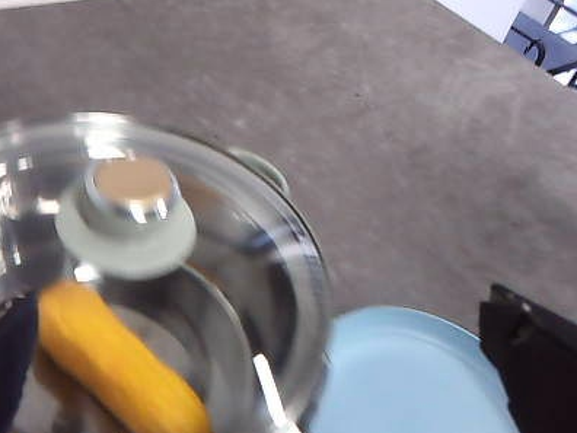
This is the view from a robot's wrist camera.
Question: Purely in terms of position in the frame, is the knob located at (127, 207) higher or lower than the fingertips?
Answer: The knob located at (127, 207) is higher in the frame.

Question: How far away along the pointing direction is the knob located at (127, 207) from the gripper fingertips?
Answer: Around 17.5 cm to go.

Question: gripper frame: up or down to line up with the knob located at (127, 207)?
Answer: In the gripper's frame, pointing straight at the knob located at (127, 207) requires the gripper to move down.

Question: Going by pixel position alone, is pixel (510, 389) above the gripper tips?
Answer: No.

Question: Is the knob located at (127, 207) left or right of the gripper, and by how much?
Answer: For the knob located at (127, 207): 6.4 cm to the left.

